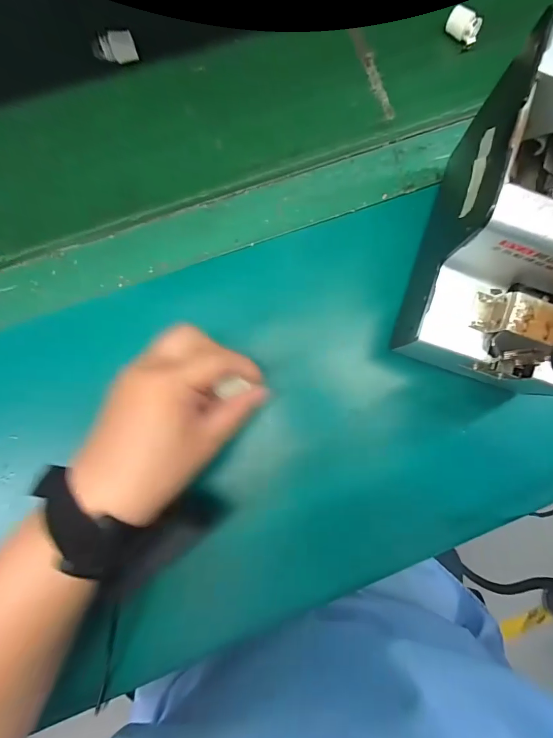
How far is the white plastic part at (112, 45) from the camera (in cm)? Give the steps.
Opposite edges: (91, 48), (136, 48)
Actual size ~ 4.1 cm
Size in pixels = 136 - 91 = 45 px
Focal length ~ 370 px
Depth = focal length * actual size / size in pixels = 370 * 4.1 / 45 = 33.7 cm
